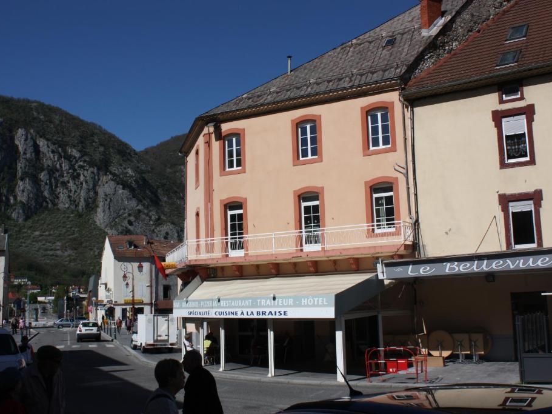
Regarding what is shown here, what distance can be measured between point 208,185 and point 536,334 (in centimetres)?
1447

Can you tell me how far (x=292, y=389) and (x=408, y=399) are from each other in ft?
50.0

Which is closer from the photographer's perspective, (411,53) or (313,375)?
(313,375)

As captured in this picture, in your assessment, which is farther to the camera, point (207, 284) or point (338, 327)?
point (207, 284)

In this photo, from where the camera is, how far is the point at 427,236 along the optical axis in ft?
74.0

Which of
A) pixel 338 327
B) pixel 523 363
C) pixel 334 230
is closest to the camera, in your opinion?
pixel 523 363

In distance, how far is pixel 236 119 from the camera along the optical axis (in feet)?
87.8

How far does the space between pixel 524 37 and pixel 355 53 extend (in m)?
7.12

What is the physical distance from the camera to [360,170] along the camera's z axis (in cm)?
2378

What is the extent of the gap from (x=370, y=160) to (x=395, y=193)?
5.10ft

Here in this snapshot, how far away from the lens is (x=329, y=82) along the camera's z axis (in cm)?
2528

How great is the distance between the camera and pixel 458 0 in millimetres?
27986

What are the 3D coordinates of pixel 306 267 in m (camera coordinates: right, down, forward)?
(1.16, 2.28, 24.17)

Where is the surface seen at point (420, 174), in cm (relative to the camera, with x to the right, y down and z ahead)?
(511, -114, 2285)

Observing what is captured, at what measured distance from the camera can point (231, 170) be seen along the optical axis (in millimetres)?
26743

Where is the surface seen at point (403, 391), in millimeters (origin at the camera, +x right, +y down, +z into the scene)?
(727, 1052, 3669)

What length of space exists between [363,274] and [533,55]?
926 centimetres

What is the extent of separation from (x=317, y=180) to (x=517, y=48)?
8.42 meters

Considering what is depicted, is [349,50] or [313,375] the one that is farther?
[349,50]

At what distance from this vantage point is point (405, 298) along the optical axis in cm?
2328

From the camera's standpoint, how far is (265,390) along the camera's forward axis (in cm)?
1795

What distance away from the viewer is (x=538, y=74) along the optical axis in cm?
2079

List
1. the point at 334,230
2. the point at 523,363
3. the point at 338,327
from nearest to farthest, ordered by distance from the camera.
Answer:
the point at 523,363, the point at 338,327, the point at 334,230
